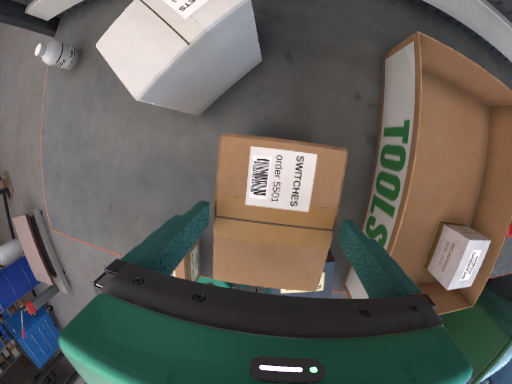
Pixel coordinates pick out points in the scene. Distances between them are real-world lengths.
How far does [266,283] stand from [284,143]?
0.148m

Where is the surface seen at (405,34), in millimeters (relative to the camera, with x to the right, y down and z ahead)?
(317, -334, 301)

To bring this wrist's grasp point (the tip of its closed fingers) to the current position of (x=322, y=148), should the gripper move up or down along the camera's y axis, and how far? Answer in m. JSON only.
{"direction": "up", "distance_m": 0.068}

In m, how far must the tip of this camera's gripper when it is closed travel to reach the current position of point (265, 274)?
0.062

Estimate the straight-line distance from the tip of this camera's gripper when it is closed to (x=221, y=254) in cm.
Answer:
6.8

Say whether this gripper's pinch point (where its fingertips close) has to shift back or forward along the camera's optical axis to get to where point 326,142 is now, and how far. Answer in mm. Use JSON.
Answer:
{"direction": "forward", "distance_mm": 171}

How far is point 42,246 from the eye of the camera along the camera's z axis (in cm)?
173.0

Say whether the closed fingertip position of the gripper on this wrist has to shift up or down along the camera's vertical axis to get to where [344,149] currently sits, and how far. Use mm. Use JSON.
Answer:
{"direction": "up", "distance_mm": 68}

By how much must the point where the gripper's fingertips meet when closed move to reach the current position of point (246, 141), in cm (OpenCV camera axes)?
(-2.7, -7.4, -1.3)

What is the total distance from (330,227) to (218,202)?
112 millimetres

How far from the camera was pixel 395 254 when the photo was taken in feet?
1.350

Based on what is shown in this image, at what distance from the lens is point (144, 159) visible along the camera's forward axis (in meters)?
0.413

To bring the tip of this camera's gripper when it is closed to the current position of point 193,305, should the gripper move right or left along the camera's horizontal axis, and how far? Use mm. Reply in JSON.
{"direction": "left", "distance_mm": 39}

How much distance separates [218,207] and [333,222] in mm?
113

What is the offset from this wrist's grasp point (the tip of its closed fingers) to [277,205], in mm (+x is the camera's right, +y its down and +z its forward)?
(1, -16, -2)

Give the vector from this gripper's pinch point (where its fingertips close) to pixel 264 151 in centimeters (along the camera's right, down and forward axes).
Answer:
(-1.1, -6.5, -1.3)

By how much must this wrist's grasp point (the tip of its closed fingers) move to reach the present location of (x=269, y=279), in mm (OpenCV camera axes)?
(-4, 66, 19)

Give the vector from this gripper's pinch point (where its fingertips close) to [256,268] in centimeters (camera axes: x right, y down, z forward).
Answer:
(-1.8, 5.2, 1.6)

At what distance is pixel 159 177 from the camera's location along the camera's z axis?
0.419m

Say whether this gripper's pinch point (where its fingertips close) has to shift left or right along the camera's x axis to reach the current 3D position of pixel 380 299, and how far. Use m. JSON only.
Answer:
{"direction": "right", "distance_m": 0.031}
